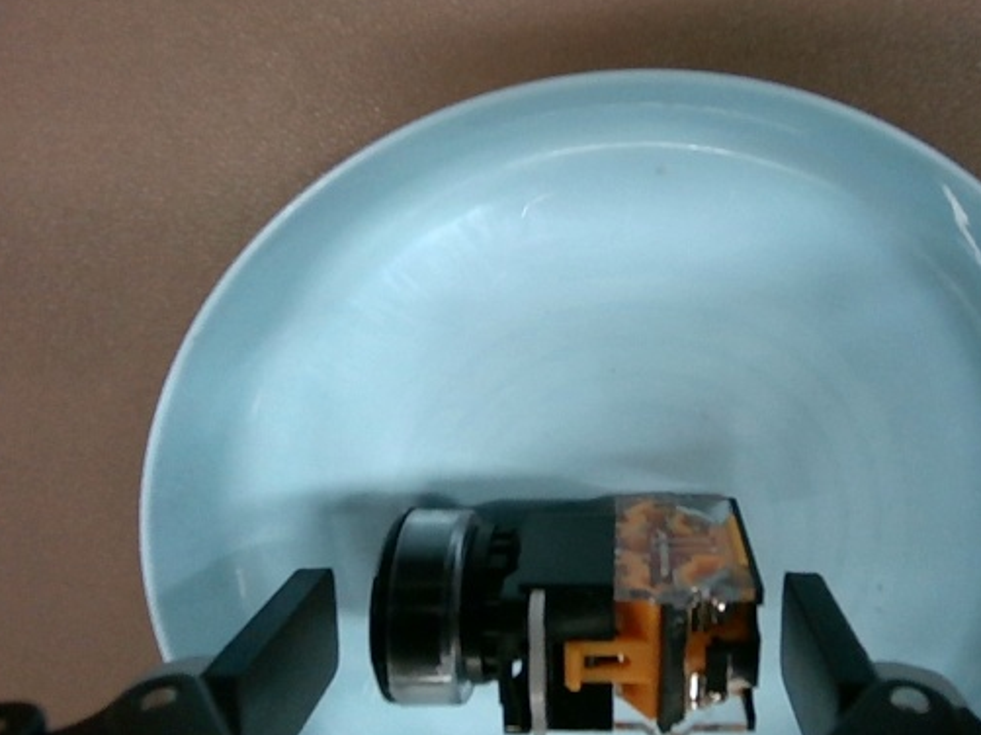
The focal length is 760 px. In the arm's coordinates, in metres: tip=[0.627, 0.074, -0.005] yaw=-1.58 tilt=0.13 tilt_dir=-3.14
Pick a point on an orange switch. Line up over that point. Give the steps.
Orange switch: pixel (600, 622)
Spot straight below the gripper: (558, 613)
Gap right in the picture: about 0.010 m
Gap up in the picture: about 0.021 m
Picture right, in the arm's axes = (cos(yaw), sin(yaw)) = (cos(-1.58), sin(-1.58)) = (-0.009, -1.000)
Picture up, in the arm's axes = (-sin(yaw), cos(yaw)) = (1.000, -0.009)
Move = gap right * picture right + gap up * picture up = 0.010 * (-0.009, -1.000) + 0.021 * (1.000, -0.009) = (0.021, -0.010) m
Goal = tip + move = (0.627, 0.074) + (0.021, -0.010) = (0.648, 0.064) m
Length of the move = sqrt(0.021^2 + (-0.010)^2) = 0.023 m
Lined up before moving (within 0.02 m)? 0.023 >= 0.02, so no
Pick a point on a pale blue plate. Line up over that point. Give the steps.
Pale blue plate: pixel (639, 241)
Spot straight below the gripper: (558, 613)
Gap right in the picture: about 0.018 m
Gap up in the picture: about 0.081 m
Picture right, in the arm's axes = (cos(yaw), sin(yaw)) = (cos(-1.58), sin(-1.58)) = (-0.009, -1.000)
Picture up, in the arm's axes = (-sin(yaw), cos(yaw)) = (1.000, -0.009)
Move = gap right * picture right + gap up * picture up = 0.018 * (-0.009, -1.000) + 0.081 * (1.000, -0.009) = (0.081, -0.019) m
Goal = tip + move = (0.627, 0.074) + (0.081, -0.019) = (0.708, 0.055) m
Length of the move = sqrt(0.081^2 + (-0.019)^2) = 0.083 m
Lined up before moving (within 0.02 m)? 0.083 >= 0.02, so no
